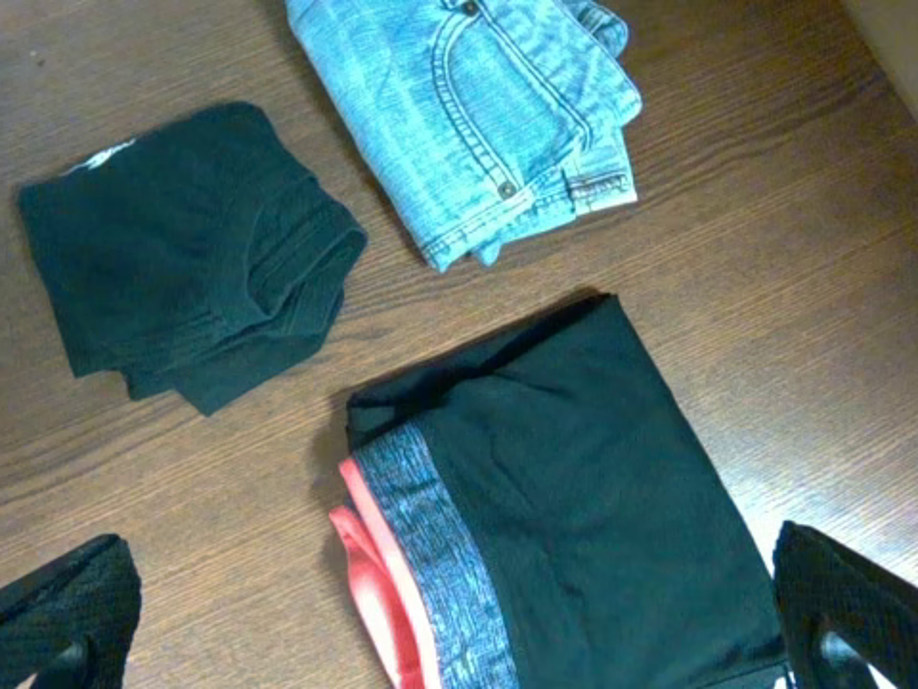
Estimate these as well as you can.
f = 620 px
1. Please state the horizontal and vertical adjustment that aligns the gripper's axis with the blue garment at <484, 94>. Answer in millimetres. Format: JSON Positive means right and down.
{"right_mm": 28, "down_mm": -53}
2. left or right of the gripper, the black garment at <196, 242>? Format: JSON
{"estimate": "left"}
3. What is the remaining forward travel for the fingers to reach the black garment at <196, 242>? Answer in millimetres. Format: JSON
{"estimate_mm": 255}
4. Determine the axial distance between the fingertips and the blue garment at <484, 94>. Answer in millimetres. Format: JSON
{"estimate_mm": 305}
